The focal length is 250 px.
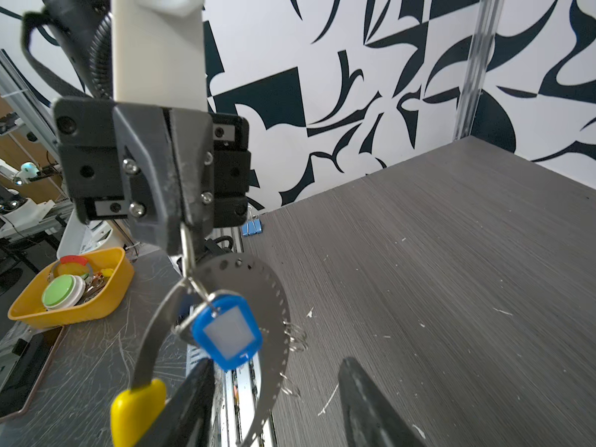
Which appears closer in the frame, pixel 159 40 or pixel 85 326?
pixel 159 40

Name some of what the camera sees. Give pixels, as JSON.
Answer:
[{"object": "keyring", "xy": [273, 309]}, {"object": "blue key", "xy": [226, 332]}]

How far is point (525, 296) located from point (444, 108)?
55.2 cm

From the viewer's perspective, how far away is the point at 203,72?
0.460ft

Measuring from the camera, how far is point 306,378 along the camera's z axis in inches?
14.94

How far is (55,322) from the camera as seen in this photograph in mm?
505

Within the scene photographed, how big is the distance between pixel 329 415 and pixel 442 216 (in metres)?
0.43

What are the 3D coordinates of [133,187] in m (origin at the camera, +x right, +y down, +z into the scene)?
(-0.084, -0.017, 0.121)

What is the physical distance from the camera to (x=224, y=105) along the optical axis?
0.58 m

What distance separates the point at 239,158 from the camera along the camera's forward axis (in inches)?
6.48

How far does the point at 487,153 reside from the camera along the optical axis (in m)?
0.69

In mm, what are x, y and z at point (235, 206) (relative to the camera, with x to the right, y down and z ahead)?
(-43, -10, 165)

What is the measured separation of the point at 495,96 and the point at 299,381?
80.9cm

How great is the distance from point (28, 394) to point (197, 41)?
25.71 inches

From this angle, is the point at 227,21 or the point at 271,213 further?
the point at 271,213

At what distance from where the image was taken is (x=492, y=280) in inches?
17.51

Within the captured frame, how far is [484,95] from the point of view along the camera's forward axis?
2.407ft

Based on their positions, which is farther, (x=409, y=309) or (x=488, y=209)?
(x=488, y=209)
